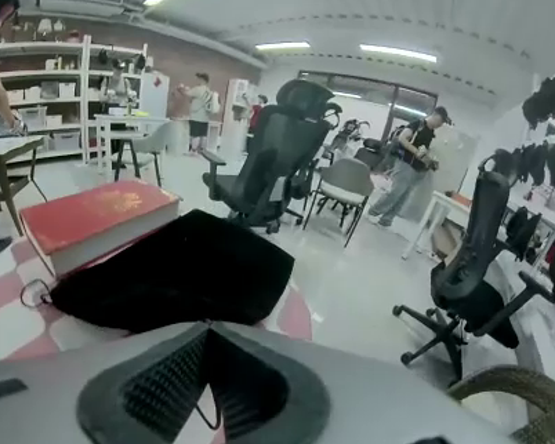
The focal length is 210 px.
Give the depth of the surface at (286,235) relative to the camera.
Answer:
That's 77.2 in.
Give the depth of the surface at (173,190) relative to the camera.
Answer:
That's 84.8 in.
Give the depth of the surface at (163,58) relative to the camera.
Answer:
That's 123.9 in.
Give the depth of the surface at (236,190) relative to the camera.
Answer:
That's 46.3 in.
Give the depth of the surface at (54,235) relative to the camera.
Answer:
That's 7.0 in.
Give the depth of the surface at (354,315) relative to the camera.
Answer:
That's 50.5 in.
